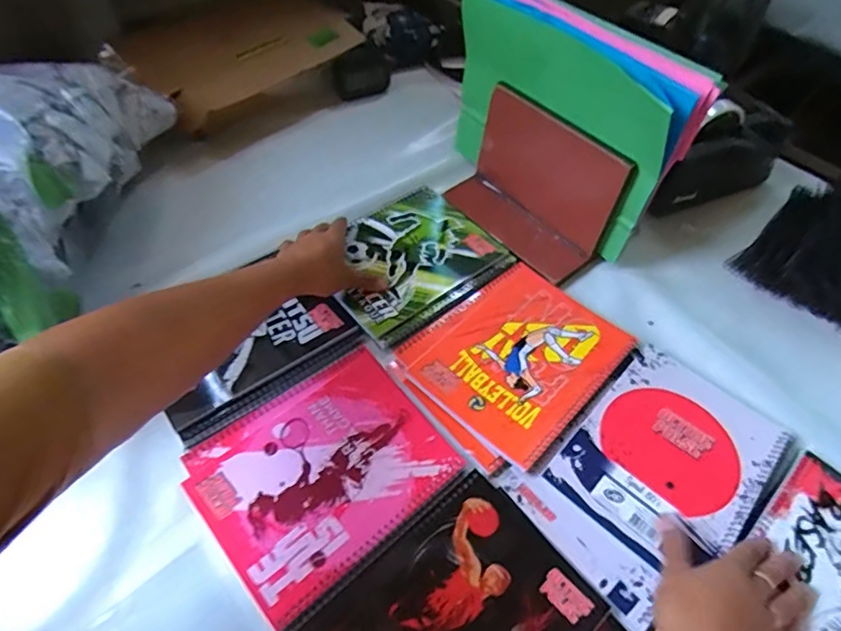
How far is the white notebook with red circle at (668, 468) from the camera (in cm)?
47.6
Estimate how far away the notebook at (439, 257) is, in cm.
60.8
